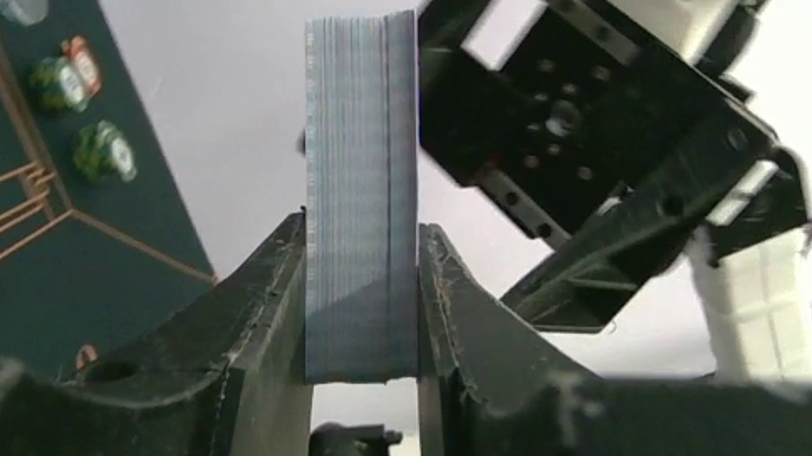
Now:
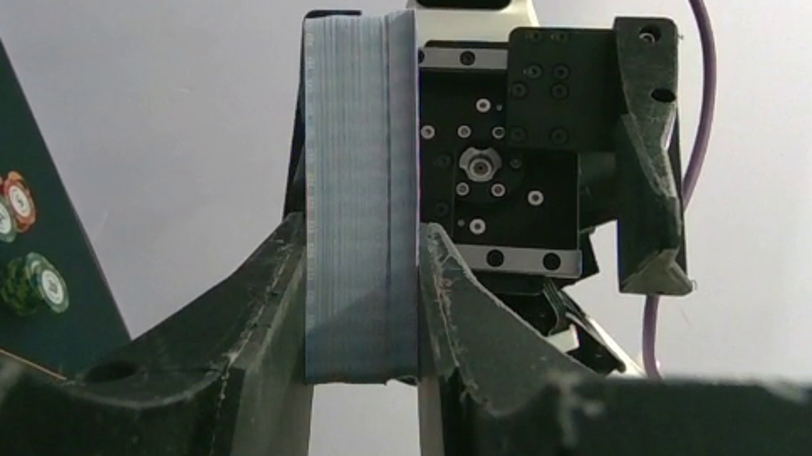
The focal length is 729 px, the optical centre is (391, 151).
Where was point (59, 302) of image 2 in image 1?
[128, 170]
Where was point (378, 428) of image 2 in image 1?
hidden
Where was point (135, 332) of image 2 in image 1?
[188, 199]
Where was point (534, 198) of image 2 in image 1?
moved
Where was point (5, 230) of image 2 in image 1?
[78, 98]
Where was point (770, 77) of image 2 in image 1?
out of view
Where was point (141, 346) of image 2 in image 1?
on the gripper
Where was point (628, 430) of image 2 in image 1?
on the gripper
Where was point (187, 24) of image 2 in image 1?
out of view
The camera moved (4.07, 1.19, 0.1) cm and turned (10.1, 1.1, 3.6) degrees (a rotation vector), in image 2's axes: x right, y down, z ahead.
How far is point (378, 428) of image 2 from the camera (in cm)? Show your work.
Same point in image 1: hidden, so can't triangulate
Depth ≈ 74.7 cm
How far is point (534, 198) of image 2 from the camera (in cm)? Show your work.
Same point in image 1: it moved, so can't triangulate
Depth ≈ 26.4 cm
